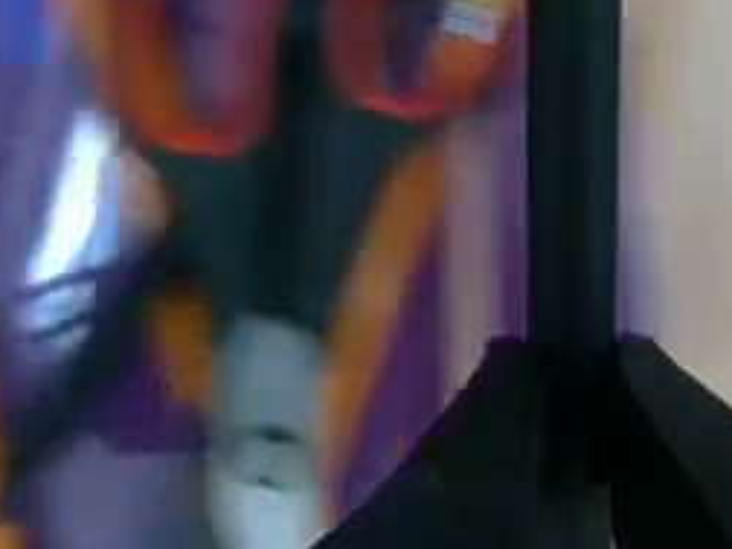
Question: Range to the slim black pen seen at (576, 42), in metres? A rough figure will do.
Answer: around 0.09 m

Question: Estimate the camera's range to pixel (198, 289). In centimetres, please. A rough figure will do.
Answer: around 17 cm

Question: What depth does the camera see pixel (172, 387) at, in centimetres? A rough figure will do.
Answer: around 18 cm

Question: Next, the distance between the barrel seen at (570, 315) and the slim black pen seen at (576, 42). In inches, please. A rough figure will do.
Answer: around 1 in

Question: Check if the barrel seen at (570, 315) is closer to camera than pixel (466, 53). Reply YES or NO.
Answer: YES

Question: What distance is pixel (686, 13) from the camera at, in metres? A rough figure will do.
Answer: around 0.19 m

